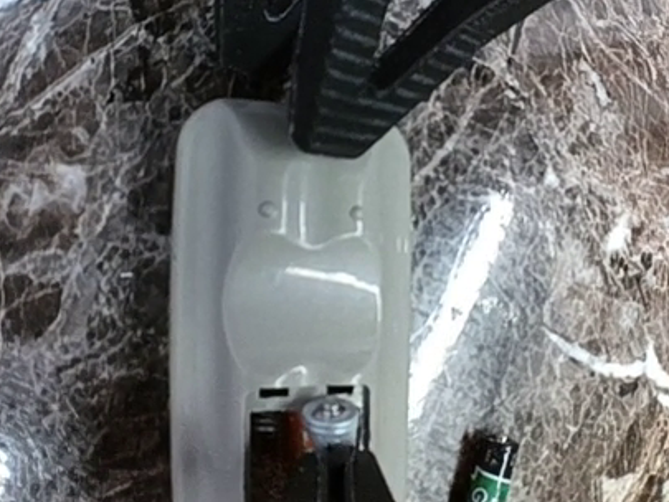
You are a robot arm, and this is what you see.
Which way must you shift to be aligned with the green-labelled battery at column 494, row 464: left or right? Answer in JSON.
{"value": "right"}

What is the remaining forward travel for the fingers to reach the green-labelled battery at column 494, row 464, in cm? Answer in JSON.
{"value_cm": 2.0}

